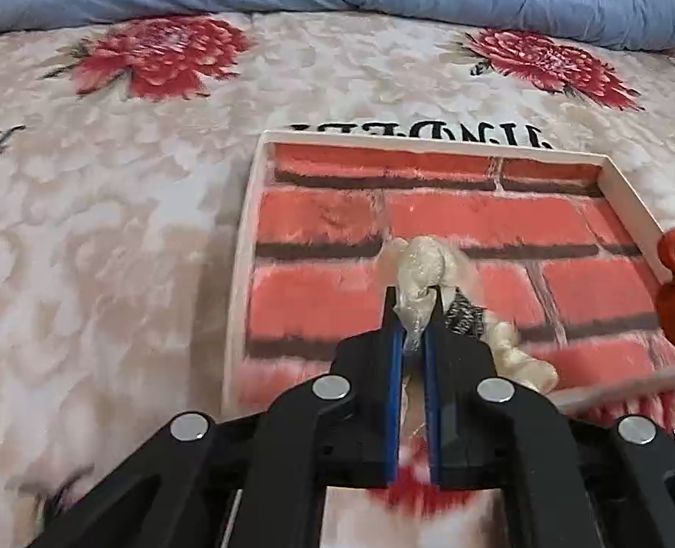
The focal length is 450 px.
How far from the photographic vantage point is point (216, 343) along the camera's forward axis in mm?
273

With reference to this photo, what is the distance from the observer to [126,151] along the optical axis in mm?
383

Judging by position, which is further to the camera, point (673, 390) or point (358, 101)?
point (358, 101)

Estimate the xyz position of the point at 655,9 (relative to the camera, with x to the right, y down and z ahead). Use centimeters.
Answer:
(61.2, -49.7, 61.2)

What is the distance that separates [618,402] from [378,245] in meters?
0.205

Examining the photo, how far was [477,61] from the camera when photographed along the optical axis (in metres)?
0.571

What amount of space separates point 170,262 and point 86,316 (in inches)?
2.86

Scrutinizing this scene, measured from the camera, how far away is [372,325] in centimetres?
28.4

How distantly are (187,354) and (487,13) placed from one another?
27.49 inches

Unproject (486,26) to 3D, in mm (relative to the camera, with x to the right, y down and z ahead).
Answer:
(248, -419, 663)

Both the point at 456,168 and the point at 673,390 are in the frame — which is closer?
the point at 673,390

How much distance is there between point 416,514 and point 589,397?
0.119 metres

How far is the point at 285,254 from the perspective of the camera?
318 millimetres

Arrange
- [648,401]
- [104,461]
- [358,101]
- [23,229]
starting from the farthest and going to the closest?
[358,101]
[23,229]
[648,401]
[104,461]

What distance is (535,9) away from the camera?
2.071ft

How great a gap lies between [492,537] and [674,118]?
64.5cm

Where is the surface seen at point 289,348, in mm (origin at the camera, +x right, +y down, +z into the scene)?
(-29, 45, 270)

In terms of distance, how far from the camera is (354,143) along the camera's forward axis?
36.9 centimetres

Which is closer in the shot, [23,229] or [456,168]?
[23,229]

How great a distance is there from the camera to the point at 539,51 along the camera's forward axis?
623 millimetres

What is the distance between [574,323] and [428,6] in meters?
0.581

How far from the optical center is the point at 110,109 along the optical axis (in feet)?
1.404

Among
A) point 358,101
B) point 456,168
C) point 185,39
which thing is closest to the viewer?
point 456,168
